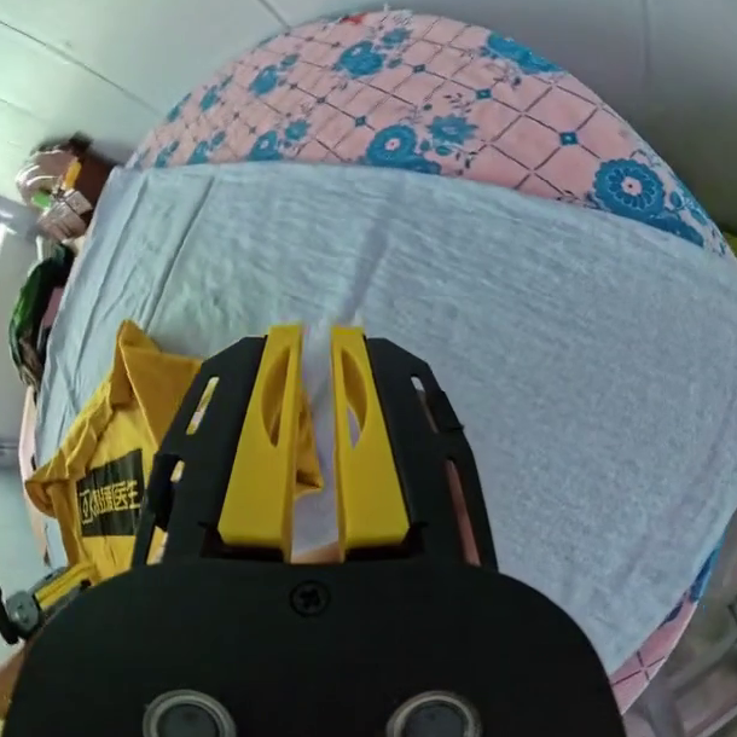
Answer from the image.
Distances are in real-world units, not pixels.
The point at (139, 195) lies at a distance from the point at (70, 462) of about 542 millimeters.
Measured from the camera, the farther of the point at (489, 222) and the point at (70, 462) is the point at (70, 462).
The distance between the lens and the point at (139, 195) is 525 millimeters.
